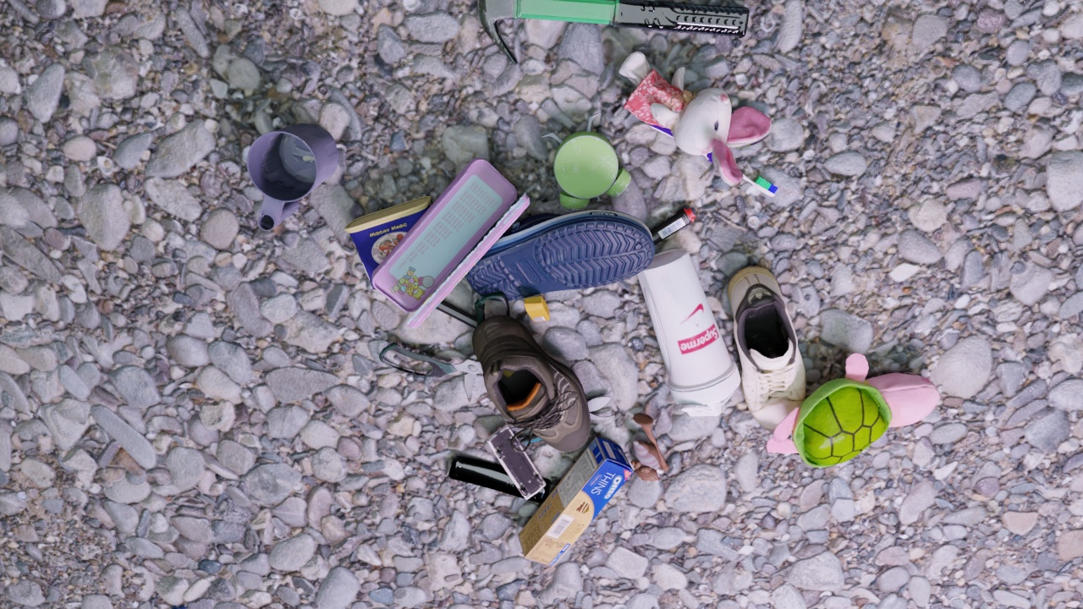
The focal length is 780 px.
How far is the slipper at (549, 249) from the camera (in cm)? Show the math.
Edge pixels: (465, 277), (654, 247)
Real span parallel to the image plane ≈ 24.3 cm
Span in pixels = √((654 − 465)² + (277 − 247)²) = 191 px
Depth = focal length × real span ÷ span in pixels = 780 × 24.3 ÷ 191 = 99.2 cm
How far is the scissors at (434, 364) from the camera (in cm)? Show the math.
Edge pixels: (379, 358), (509, 304)
Real span parallel to the image plane ≈ 19.2 cm
Span in pixels = √((509 − 379)² + (358 − 304)²) = 141 px
Depth = focal length × real span ÷ span in pixels = 780 × 19.2 ÷ 141 = 106.2 cm
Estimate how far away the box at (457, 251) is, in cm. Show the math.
Edge pixels: (504, 176), (392, 301)
Real span parallel to the image plane ≈ 20.3 cm
Span in pixels = √((504 − 392)² + (301 − 176)²) = 168 px
Depth = focal length × real span ÷ span in pixels = 780 × 20.3 ÷ 168 = 94.2 cm
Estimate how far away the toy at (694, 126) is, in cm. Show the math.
Edge pixels: (623, 62), (761, 140)
Real span parallel to the image plane ≈ 18.8 cm
Span in pixels = √((761 − 623)² + (140 − 62)²) = 159 px
Depth = focal length × real span ÷ span in pixels = 780 × 18.8 ÷ 159 = 92.2 cm
